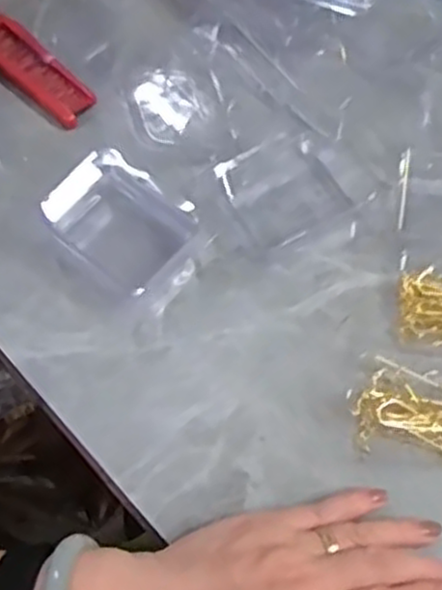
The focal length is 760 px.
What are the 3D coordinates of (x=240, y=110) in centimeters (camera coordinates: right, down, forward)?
(1.3, -11.9, 50.2)

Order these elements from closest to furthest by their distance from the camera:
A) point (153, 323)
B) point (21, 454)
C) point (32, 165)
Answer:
point (153, 323) → point (32, 165) → point (21, 454)

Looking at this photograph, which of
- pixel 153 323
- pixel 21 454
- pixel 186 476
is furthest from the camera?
pixel 21 454

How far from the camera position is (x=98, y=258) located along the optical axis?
46.7 cm

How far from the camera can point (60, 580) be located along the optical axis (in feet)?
1.107

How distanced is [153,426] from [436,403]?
0.155m

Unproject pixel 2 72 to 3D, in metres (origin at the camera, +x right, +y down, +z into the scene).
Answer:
(-0.143, -0.145, 0.516)

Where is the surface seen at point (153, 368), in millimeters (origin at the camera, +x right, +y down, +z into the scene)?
(-38, 42, 429)

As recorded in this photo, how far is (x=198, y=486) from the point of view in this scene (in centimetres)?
39.7

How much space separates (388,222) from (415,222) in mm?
17

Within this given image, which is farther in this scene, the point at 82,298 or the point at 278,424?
the point at 82,298

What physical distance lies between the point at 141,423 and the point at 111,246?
0.382 ft

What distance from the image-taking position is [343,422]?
1.346ft

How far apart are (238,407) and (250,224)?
119 millimetres

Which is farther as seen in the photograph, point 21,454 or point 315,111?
point 21,454

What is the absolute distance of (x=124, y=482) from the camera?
1.303 ft

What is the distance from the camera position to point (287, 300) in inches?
17.59

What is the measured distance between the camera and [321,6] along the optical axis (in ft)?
1.704

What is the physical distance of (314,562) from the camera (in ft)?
1.140

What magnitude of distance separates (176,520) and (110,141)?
0.238 metres

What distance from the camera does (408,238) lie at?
1.513 feet

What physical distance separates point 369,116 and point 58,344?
9.73 inches

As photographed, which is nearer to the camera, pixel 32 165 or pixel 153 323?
pixel 153 323
